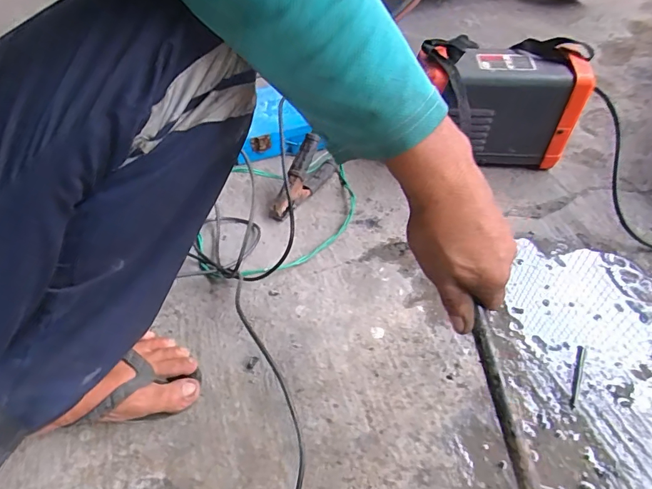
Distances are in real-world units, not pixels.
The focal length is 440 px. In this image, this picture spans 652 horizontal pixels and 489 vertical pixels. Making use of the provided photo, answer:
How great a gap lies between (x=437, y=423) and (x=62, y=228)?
0.399 metres

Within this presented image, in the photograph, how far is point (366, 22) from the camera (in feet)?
0.869

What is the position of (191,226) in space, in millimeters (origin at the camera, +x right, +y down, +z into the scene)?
(-115, -16, 376)

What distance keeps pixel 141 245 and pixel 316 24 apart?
218 mm

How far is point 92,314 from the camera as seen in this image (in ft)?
1.258

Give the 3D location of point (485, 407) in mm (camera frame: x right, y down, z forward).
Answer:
(174, 178, 479)

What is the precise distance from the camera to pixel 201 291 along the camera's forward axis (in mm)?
583

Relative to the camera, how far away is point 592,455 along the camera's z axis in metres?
0.444

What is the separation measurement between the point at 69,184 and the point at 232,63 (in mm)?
140

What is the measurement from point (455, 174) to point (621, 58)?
1.010 metres

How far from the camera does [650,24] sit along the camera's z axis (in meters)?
1.130

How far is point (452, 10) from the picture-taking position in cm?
121.1

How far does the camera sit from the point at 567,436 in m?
0.458

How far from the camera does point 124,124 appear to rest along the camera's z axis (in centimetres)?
28.2

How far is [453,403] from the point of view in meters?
0.484

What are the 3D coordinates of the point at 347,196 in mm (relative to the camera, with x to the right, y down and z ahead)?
(34, -76, 694)

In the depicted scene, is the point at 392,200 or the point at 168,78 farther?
the point at 392,200

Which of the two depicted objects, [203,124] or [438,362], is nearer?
[203,124]

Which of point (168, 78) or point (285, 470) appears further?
point (285, 470)

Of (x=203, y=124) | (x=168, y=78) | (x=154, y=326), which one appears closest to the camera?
(x=168, y=78)

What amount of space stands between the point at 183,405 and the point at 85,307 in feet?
0.518

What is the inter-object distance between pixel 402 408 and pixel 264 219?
33.7 centimetres

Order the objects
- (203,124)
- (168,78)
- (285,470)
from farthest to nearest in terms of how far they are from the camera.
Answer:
(285,470), (203,124), (168,78)
